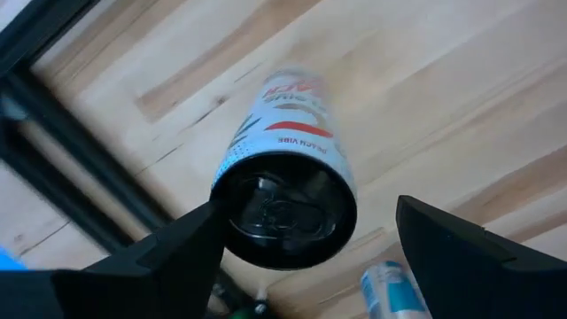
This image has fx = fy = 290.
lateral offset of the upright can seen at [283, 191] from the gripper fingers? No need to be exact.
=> 1 centimeter left.
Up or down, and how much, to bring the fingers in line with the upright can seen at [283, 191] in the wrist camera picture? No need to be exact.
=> 1 centimeter up.
